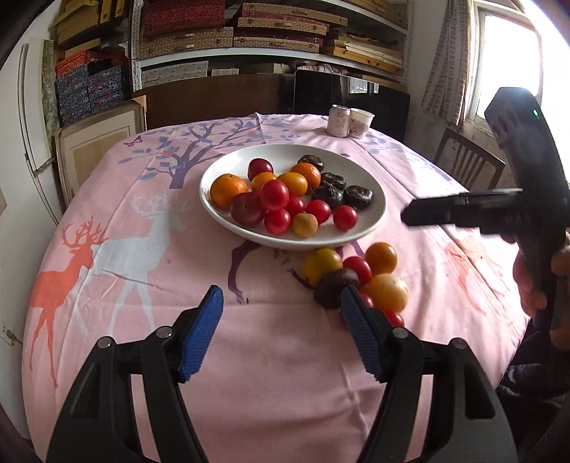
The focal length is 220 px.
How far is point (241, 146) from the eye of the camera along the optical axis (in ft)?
1.538

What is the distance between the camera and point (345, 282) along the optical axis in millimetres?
173

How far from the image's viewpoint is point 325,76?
41.65 inches

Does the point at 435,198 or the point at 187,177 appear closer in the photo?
the point at 435,198

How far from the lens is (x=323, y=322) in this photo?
0.181 m

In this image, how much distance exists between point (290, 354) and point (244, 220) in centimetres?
14.4

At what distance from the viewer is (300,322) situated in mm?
180

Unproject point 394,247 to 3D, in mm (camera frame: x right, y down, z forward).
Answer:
(147, 17, 259)

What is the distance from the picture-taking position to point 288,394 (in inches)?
5.11

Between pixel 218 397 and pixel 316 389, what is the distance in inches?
2.88

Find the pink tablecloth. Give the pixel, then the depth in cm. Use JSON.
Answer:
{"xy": [150, 271], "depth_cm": 19.9}

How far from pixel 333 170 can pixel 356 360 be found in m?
0.306

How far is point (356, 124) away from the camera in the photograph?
0.563 meters

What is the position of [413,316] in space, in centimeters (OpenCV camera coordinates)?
(13.4, 8.3, 18.3)

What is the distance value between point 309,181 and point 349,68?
153.5 centimetres

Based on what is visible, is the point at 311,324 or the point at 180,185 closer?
the point at 311,324

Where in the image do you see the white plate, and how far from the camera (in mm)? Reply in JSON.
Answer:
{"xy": [371, 224], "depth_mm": 245}

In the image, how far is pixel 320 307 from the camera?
7.54 inches

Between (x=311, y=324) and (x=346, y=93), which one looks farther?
(x=346, y=93)
